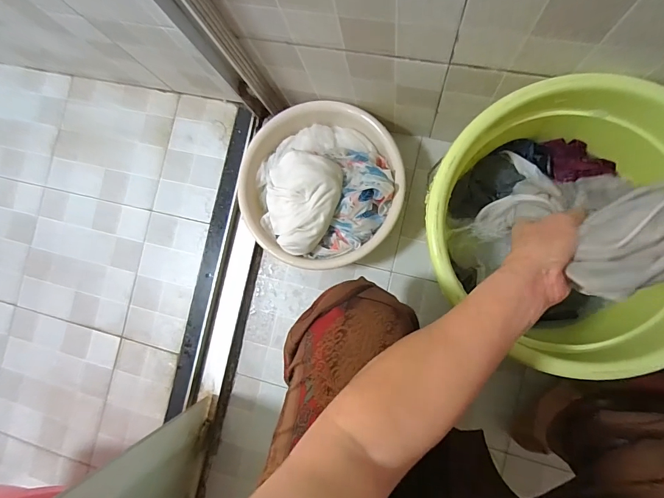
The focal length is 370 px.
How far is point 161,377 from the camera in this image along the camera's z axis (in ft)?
2.733

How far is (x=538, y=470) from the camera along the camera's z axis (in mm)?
707

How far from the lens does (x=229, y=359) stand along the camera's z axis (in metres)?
0.813

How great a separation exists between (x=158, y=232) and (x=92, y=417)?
0.447 meters

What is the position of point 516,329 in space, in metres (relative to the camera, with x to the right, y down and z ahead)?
(0.160, 0.070, 0.321)

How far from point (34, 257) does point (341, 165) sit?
799mm

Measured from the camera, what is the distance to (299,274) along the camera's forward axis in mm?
832

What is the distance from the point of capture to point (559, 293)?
1.099 ft

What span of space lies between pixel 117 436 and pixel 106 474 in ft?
1.235

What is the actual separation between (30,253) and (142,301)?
32.6cm

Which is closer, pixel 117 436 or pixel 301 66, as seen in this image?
pixel 301 66

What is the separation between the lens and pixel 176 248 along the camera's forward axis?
2.842ft

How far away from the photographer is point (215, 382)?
0.804m

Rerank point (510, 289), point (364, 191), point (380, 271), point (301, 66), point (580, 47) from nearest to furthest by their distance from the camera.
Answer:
point (510, 289)
point (580, 47)
point (301, 66)
point (364, 191)
point (380, 271)

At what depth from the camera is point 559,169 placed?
572 mm

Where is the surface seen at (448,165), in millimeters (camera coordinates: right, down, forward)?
(148, -106, 468)

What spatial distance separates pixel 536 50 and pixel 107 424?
1.073 m

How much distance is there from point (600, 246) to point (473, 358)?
0.464 feet

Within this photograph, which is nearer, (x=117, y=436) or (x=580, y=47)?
(x=580, y=47)

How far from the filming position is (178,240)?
2.839 ft

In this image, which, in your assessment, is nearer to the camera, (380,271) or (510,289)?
(510,289)

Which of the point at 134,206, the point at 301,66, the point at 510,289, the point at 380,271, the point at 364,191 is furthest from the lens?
the point at 134,206

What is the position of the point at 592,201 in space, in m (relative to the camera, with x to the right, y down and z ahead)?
(0.274, -0.050, 0.388)
